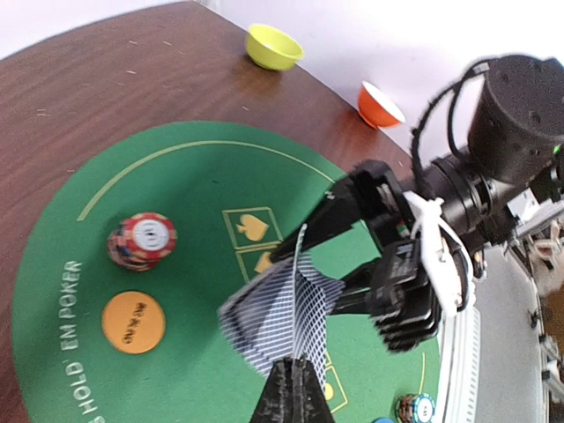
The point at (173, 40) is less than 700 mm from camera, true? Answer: yes
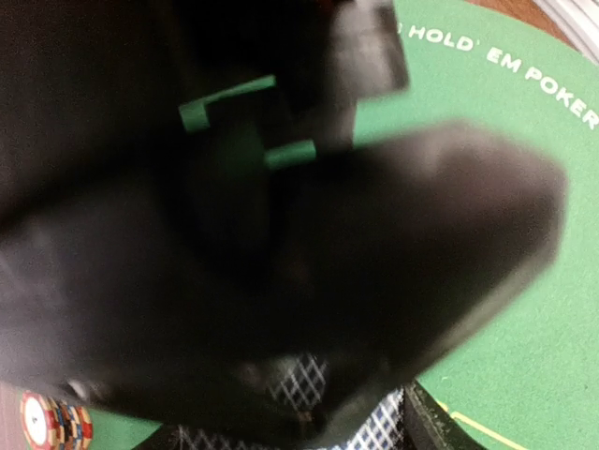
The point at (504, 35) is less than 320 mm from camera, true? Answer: yes
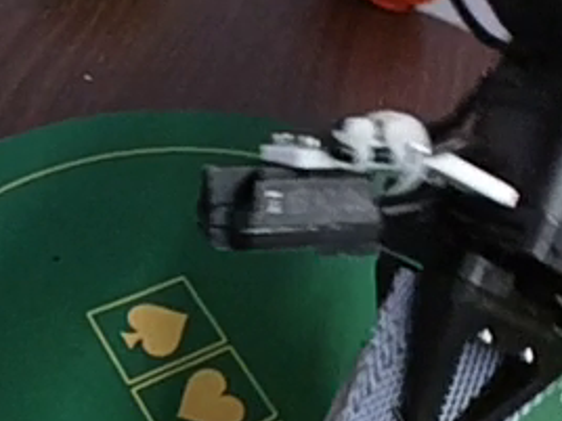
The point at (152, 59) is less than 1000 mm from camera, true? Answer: yes
